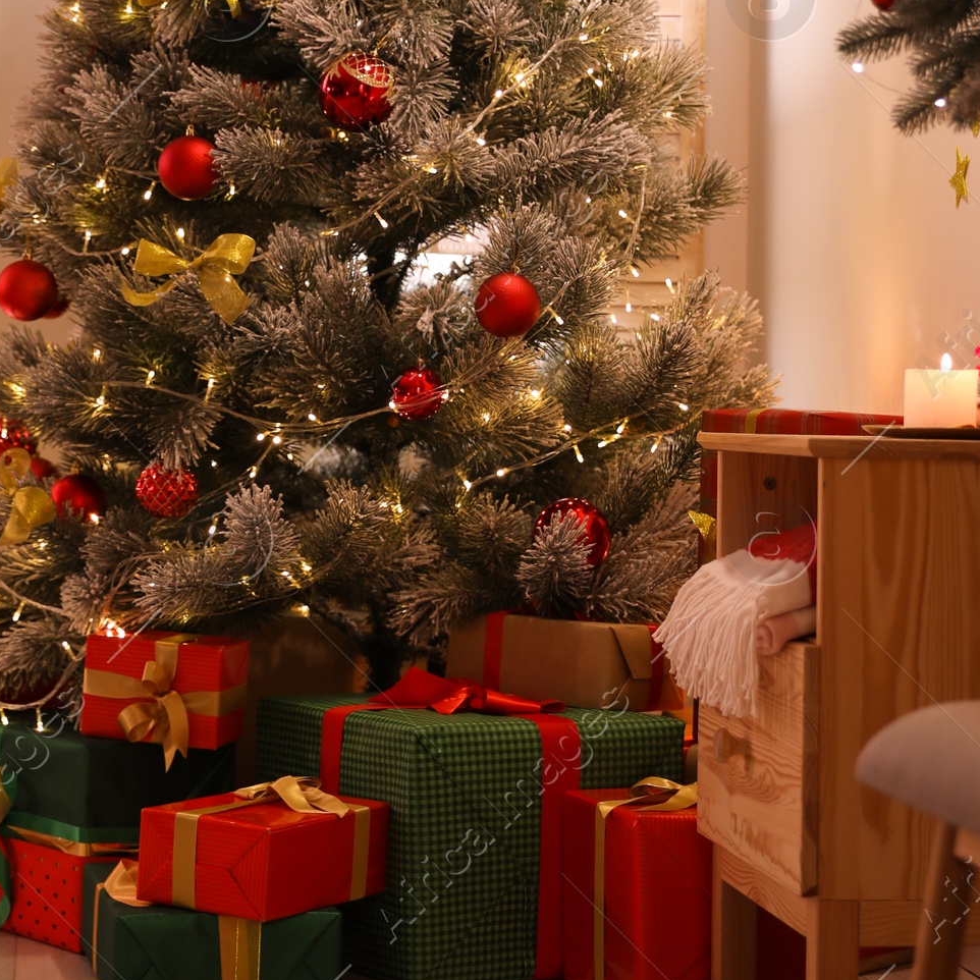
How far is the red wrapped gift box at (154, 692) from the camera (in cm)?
224.0
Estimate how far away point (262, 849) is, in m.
1.982
